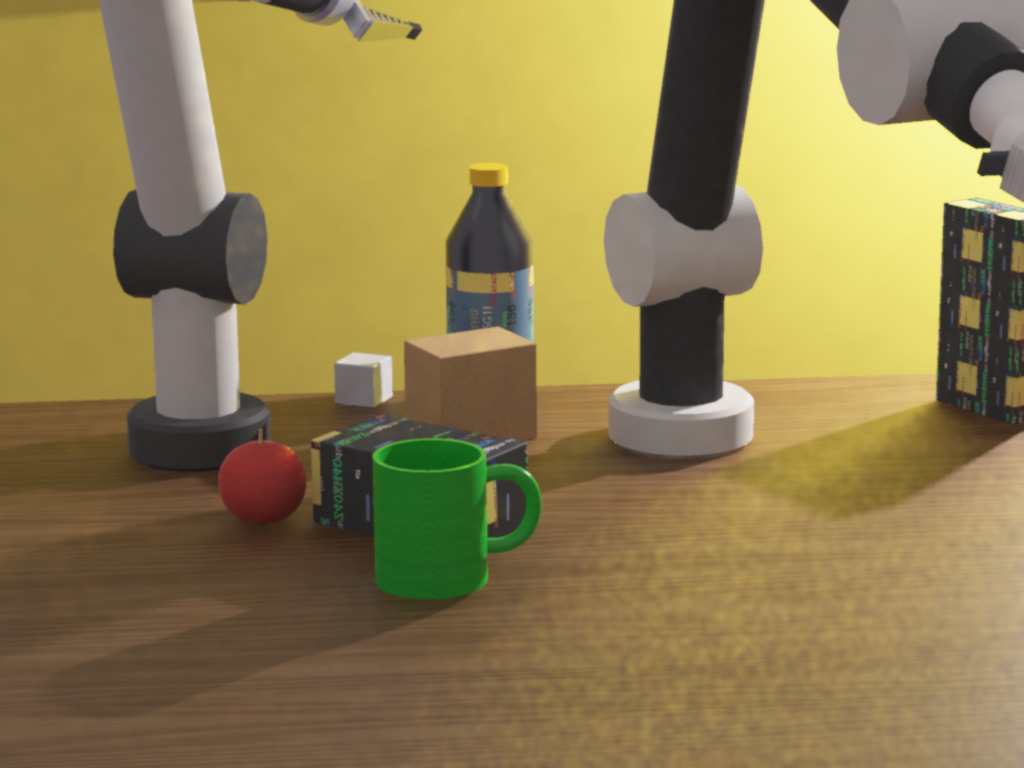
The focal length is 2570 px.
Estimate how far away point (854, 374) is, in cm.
249.6
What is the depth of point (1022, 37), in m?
1.546
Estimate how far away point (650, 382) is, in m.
1.921
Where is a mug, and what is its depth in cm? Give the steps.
Position in the image: (439, 517)
Edges: (374, 518), (539, 518)
Size in pixels = 539 - 374 = 165 px
Physical size ≈ 10.9 cm
Distance from the camera = focal length × physical size / size in pixels = 2570 × 10.9 / 165 = 169.8 cm
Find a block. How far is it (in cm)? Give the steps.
Position in the image: (363, 380)
Edges: (335, 380), (391, 380)
Size in pixels = 391 - 335 = 56 px
Physical size ≈ 4.5 cm
Distance from the camera = focal length × physical size / size in pixels = 2570 × 4.5 / 56 = 206.5 cm
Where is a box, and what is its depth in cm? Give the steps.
Position in the image: (982, 309)
Edges: (980, 198), (980, 413)
Size in pixels = 413 - 198 = 215 px
Physical size ≈ 16.8 cm
Distance from the camera = focal length × physical size / size in pixels = 2570 × 16.8 / 215 = 200.8 cm
